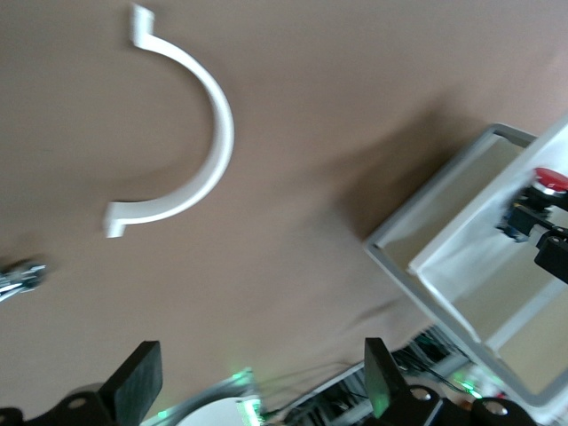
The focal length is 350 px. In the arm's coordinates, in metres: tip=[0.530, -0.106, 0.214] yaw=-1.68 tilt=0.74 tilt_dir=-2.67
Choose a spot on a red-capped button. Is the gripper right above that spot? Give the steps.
Red-capped button: at (548, 177)
Spot straight below the gripper: (167, 152)
Gap right in the picture ≈ 0.321 m
Gap up in the picture ≈ -0.032 m
Picture right, in the arm's axes = (cos(yaw), sin(yaw)) = (cos(-1.68), sin(-1.68)) = (-0.109, -0.994)
Picture up, in the arm's axes = (-sin(yaw), cos(yaw)) = (0.994, -0.109)
Move = gap right × picture right + gap up × picture up = 0.321 × (-0.109, -0.994) + (-0.032) × (0.994, -0.109) = (-0.067, -0.316) m
Goal = tip + move = (0.530, -0.106) + (-0.067, -0.316) = (0.463, -0.422) m
Distance to move = √((-0.067)² + (-0.316)²) = 0.323 m
Lined up (within 0.02 m)? 0.323 ≥ 0.02, so no
